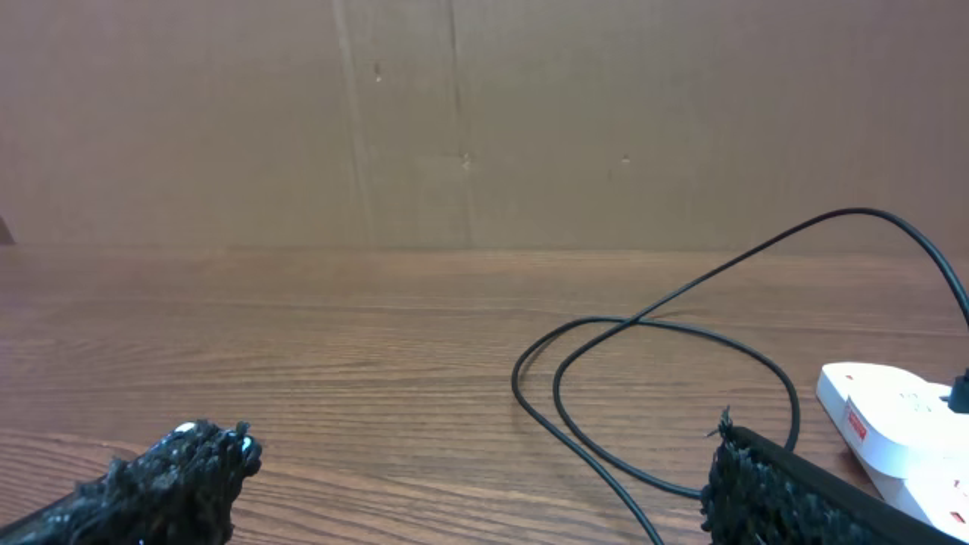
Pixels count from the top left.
Identify whether the white adapter is left or right of the gripper in the image. Hmm, right.
fingertips to the white adapter, forward component along the approach axis only in inches? The white adapter is 5 inches ahead.
